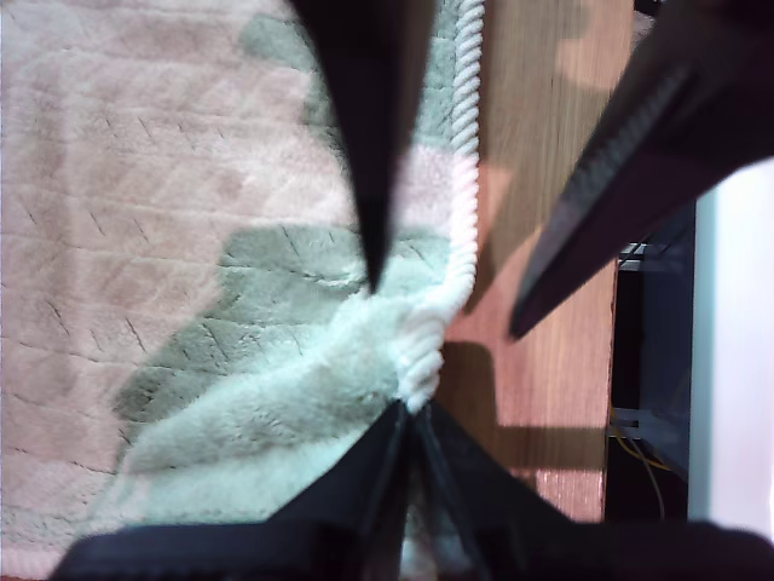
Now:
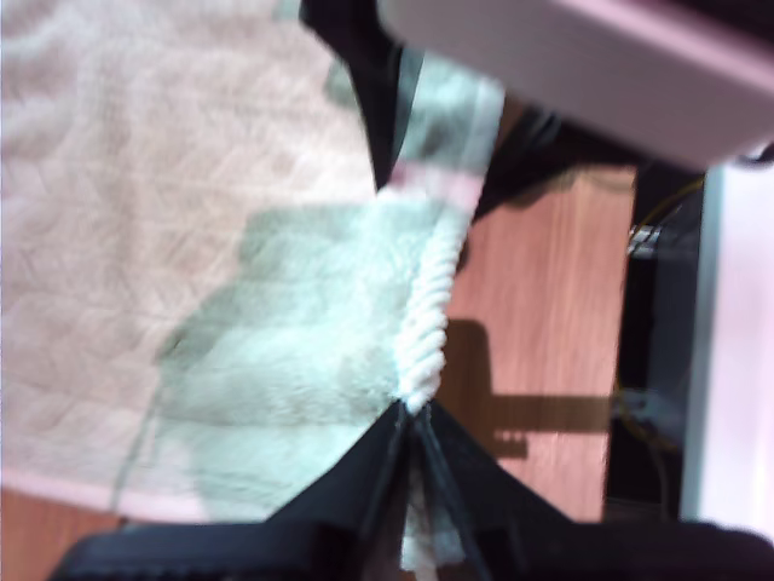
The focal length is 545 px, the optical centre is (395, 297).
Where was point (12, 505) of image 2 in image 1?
out of view
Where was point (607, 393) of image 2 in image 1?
[601, 425]
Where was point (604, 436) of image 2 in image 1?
[598, 476]
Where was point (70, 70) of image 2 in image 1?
[3, 88]
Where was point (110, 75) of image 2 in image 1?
[45, 91]
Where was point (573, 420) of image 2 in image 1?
[565, 461]
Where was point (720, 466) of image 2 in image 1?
[732, 510]
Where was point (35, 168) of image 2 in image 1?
out of view
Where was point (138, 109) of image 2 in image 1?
[75, 126]
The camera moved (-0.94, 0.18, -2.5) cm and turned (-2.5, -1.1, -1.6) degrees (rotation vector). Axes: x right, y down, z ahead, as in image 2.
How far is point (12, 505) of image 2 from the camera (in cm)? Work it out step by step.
Same point in image 1: out of view, so can't triangulate
Depth ≈ 25.1 cm
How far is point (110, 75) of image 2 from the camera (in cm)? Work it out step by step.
Same point in image 1: (45, 91)
Lens distortion: small
Without the rotation = (45, 91) rotated by (2.5, 1.1, 1.6) degrees = (60, 56)
Parallax in x = 60 − 110 = -50 px
Pixels from centre = 60 − 395 = -335 px
Depth = (focal length × move right − pixels from centre × move ahead) ÷ parallax = (545 × (-0.94) − (-335) × (-2.5)) ÷ (-50) = (-512.3 − 837.5) ÷ (-50) = -1349.8 ÷ (-50) = 27.0 cm
